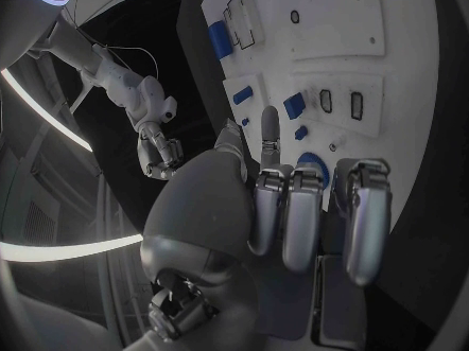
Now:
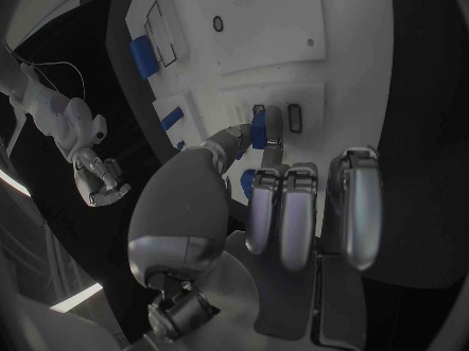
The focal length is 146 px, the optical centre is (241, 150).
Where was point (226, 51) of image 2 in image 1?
[301, 40]
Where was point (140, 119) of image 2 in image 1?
[205, 97]
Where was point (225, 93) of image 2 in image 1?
[297, 77]
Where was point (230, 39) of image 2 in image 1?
[305, 31]
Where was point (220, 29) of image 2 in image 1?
[296, 21]
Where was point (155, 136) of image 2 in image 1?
[218, 114]
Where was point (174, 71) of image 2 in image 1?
[248, 54]
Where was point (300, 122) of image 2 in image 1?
[361, 110]
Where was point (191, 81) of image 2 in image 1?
[265, 64]
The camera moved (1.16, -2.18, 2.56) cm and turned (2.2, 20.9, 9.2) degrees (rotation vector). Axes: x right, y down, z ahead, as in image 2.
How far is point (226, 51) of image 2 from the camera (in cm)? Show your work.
Same point in image 1: (301, 40)
Lens distortion: too large to triangulate
Estimated depth ≈ 12.7 cm
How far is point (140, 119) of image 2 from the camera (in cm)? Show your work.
Same point in image 1: (205, 97)
Lens distortion: too large to triangulate
Estimated depth ≈ 52.8 cm
